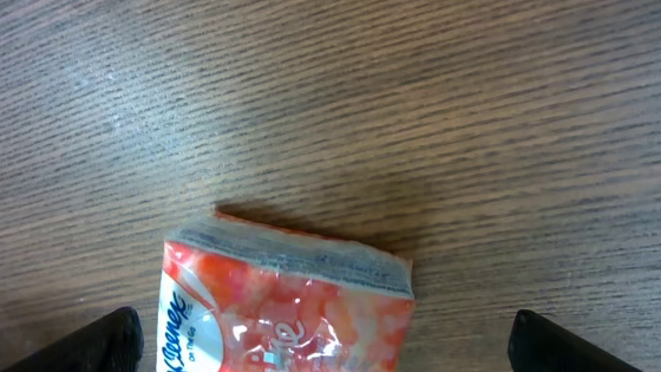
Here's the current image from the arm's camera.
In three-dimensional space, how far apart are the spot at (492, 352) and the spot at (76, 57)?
0.174 m
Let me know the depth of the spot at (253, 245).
0.111 m
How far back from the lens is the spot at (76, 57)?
0.129 m
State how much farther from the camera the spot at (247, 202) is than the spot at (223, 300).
0.029 m
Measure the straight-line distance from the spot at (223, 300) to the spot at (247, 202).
0.038 m
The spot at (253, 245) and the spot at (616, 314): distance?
0.115 m
